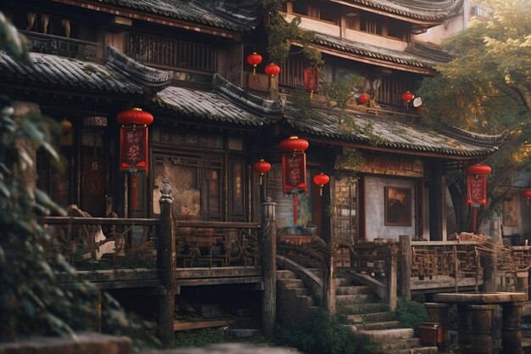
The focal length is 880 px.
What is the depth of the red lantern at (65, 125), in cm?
1546.9
